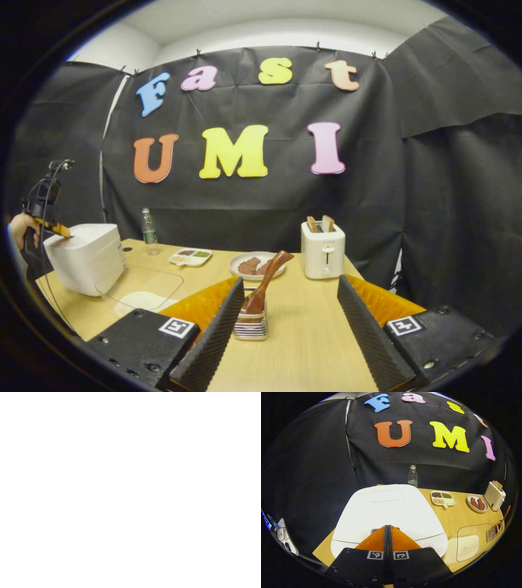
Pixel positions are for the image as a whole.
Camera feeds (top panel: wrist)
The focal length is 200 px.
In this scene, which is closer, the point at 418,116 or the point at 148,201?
the point at 418,116

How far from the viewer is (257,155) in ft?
3.075

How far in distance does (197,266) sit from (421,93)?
1.375 m

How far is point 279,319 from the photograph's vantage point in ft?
1.153

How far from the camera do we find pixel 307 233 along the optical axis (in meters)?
0.559

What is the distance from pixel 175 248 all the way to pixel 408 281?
1.211 meters

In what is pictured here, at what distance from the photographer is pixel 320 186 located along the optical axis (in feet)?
2.910

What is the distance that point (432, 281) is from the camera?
1.678 ft

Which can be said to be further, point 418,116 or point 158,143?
point 158,143

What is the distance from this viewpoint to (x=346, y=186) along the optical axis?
86.6 cm

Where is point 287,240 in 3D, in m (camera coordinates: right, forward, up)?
(0.128, 0.920, -0.252)

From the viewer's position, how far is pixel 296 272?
59.1 cm

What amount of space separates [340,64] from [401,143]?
0.690m

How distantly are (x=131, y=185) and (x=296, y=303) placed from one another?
1.096 m

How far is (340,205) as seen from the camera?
0.874 metres

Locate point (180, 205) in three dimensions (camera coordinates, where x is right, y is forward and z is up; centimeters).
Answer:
(-42.9, 95.6, -5.3)

